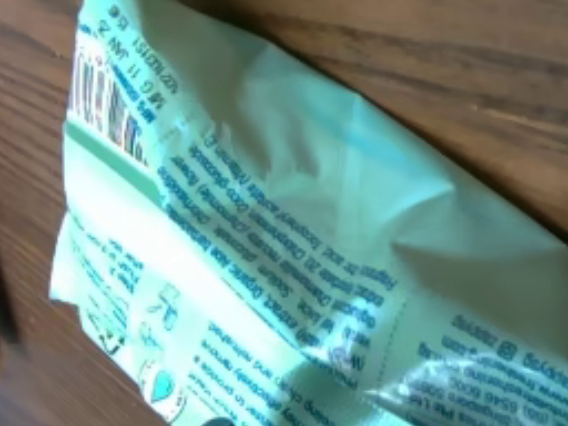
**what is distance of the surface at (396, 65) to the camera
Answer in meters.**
0.099

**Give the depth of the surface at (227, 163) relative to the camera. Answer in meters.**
0.106

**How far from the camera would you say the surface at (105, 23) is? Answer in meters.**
0.116

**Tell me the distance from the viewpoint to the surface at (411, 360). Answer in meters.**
0.088

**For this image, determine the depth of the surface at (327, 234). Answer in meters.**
0.099

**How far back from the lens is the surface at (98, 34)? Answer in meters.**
0.117

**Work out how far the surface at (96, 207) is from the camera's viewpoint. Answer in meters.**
0.126

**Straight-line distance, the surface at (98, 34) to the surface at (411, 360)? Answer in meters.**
0.069

